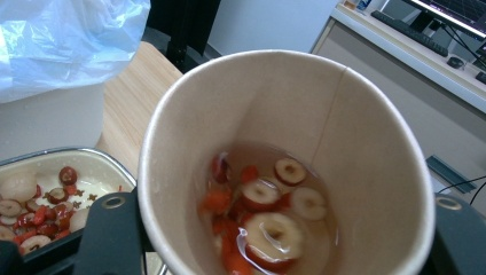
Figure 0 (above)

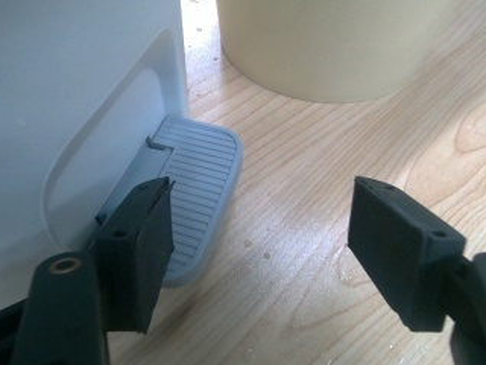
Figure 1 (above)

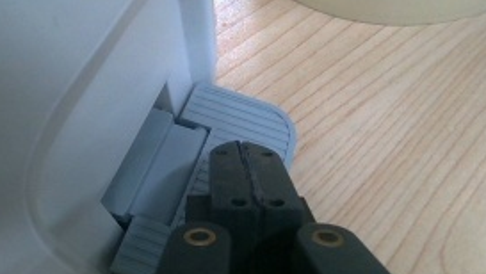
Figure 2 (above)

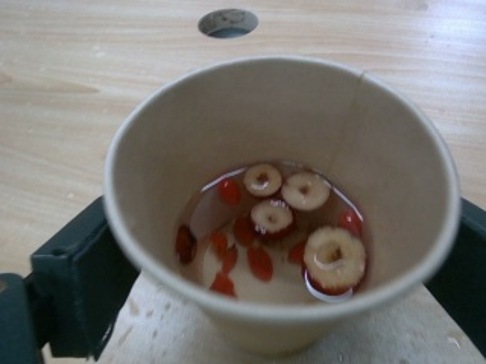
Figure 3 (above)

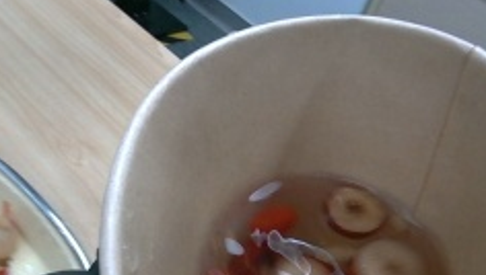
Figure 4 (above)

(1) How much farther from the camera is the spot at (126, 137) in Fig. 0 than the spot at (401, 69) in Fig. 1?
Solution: 20.5 cm
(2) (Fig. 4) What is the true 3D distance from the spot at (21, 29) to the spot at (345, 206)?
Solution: 47.9 cm
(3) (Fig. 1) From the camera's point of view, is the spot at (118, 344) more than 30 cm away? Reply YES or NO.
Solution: NO
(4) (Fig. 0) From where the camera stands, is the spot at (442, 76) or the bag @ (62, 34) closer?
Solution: The bag @ (62, 34)
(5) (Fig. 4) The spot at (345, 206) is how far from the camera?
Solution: 12.7 cm
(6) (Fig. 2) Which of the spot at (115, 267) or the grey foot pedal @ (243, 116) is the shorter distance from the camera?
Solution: The spot at (115, 267)
